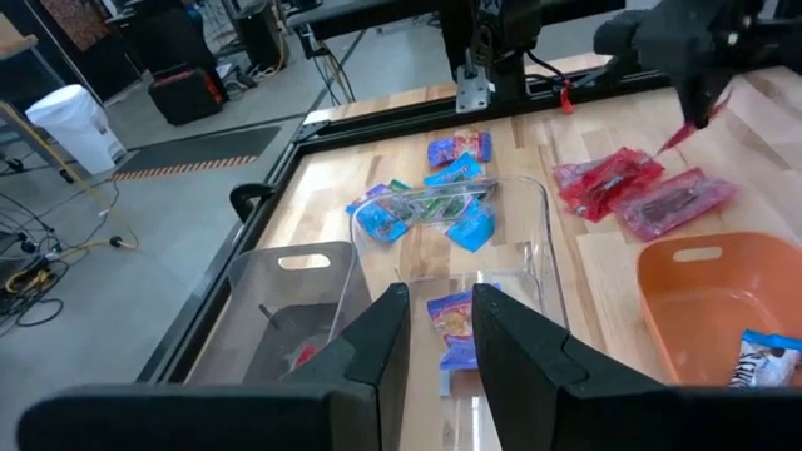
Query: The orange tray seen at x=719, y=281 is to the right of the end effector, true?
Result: Yep
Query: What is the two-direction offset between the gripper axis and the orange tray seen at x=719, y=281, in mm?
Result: Right: 242 millimetres, down: 94 millimetres
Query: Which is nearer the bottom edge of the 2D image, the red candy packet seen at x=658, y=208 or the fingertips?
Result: The fingertips
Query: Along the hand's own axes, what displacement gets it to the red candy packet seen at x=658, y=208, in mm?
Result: Right: 246 millimetres, down: 64 millimetres, forward: 296 millimetres
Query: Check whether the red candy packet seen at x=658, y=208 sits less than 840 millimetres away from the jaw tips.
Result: Yep
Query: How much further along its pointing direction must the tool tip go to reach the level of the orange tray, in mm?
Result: 193 millimetres
